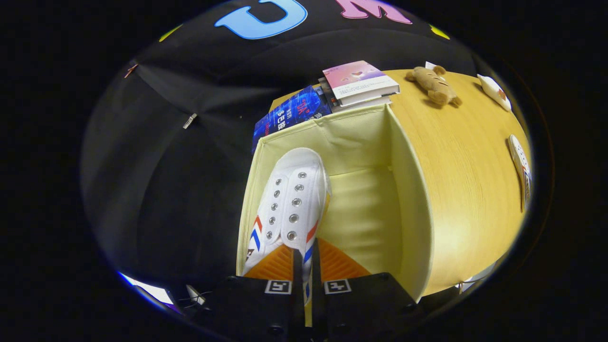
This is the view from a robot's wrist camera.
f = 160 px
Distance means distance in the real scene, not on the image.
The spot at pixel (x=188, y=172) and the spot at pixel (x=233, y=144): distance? around 367 millimeters
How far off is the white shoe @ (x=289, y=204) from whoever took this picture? around 143 millimeters
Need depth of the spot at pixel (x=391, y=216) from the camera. around 240 millimeters
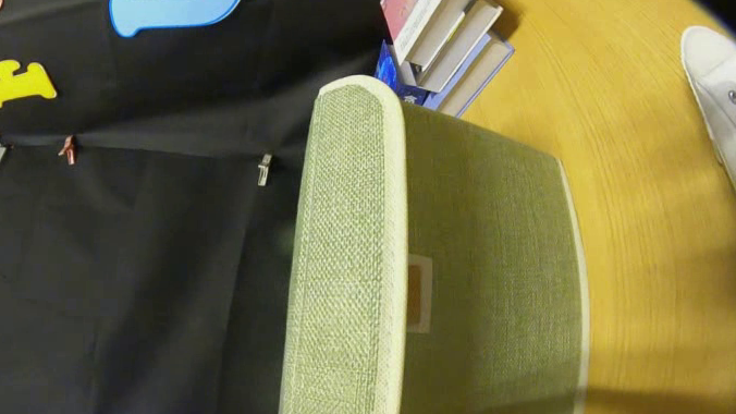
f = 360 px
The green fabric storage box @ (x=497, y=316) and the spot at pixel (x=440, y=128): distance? around 141 millimeters
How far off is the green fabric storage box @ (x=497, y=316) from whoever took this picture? around 192 millimeters
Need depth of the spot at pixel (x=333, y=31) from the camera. around 712 millimeters
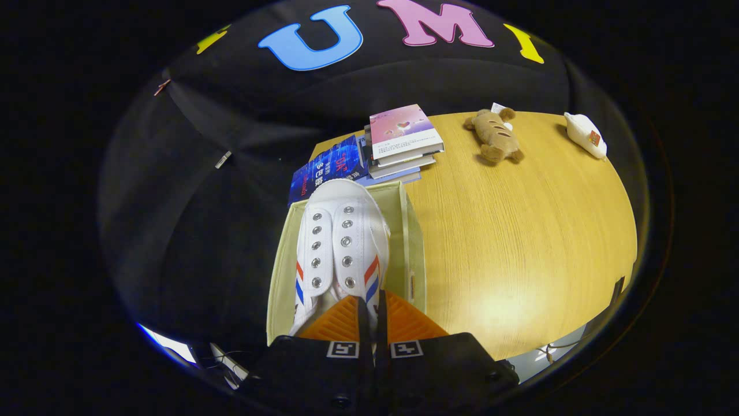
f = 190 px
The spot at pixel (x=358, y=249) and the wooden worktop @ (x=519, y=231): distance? around 344 millimeters
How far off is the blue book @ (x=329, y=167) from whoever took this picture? around 505 millimeters
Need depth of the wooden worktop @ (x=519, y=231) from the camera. around 299 millimeters
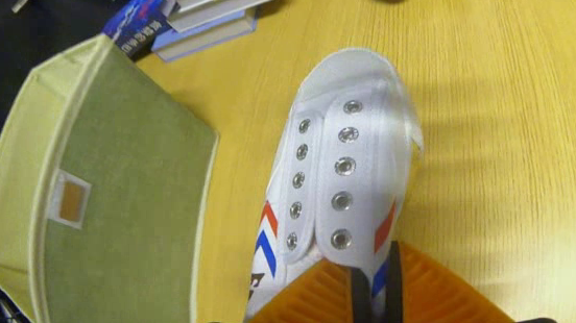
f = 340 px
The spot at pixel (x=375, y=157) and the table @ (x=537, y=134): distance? around 179 millimeters
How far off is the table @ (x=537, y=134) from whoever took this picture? around 221 millimeters
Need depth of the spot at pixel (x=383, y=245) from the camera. around 129 millimeters
